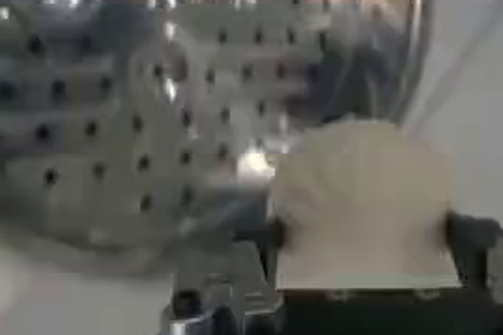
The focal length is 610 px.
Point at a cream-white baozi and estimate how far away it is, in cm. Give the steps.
Pixel: (356, 199)
Edges: (272, 203), (451, 203)
Apparent size = 451 − 272 = 179 px
True size ≈ 6.1 cm
Distance from the camera = focal length × true size ÷ apparent size = 610 × 6.1 ÷ 179 = 20.8 cm
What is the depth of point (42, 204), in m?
0.322
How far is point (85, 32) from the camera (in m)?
0.331
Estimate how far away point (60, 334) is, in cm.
45.2
